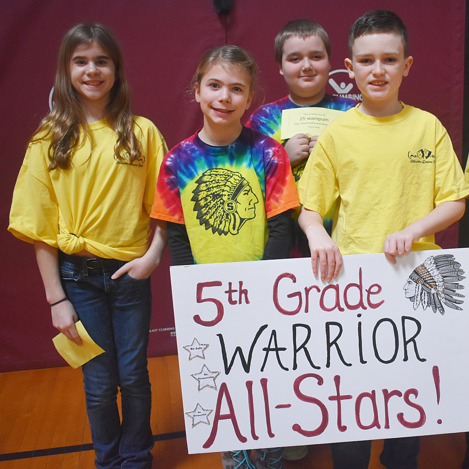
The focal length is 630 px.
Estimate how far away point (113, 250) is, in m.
1.719
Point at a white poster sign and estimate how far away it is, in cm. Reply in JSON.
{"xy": [324, 350], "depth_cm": 157.7}
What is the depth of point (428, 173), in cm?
159.2
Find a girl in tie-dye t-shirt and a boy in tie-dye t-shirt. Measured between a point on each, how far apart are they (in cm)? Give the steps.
Girl in tie-dye t-shirt: pixel (225, 175), depth ≈ 164.6 cm
Boy in tie-dye t-shirt: pixel (303, 92), depth ≈ 183.4 cm
Difference in the image plane ≈ 32.7 cm
Depth difference = 183.4 - 164.6 = 18.8 cm
Distance = √(difference in the image plane² + depth difference²) = √(32.7² + 18.8²) = 37.7 cm
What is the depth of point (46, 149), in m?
1.683
